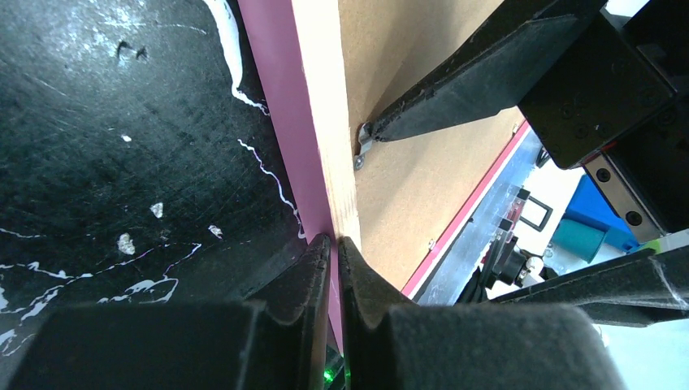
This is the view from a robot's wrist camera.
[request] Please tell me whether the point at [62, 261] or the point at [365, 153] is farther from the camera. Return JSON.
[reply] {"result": "point at [365, 153]"}
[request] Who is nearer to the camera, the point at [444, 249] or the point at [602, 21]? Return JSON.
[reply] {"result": "point at [602, 21]"}
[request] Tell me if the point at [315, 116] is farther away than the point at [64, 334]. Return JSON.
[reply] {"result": true}
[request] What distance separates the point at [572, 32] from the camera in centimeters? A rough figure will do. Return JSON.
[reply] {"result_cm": 13}
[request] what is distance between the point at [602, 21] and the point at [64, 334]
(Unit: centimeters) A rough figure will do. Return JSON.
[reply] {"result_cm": 17}
